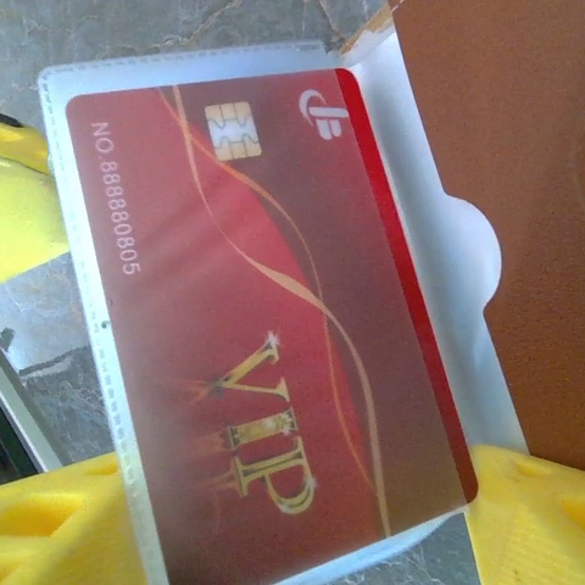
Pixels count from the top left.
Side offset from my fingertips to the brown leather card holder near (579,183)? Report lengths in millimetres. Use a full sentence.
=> The left/right gap between the gripper fingers and the brown leather card holder near (579,183) measures 42 mm to the right.
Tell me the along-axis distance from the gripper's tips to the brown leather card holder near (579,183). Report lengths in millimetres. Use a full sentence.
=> The approach-axis offset between the TCP and the brown leather card holder near (579,183) is 6 mm.
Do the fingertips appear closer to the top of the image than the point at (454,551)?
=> Yes.
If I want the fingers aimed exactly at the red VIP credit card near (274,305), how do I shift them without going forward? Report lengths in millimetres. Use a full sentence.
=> The lateral and vertical move bringing the gripper in line with the red VIP credit card near (274,305) is 7 mm to the left and 35 mm up.
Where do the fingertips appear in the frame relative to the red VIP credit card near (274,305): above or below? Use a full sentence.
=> In the frame, the fingertips are below the red VIP credit card near (274,305).
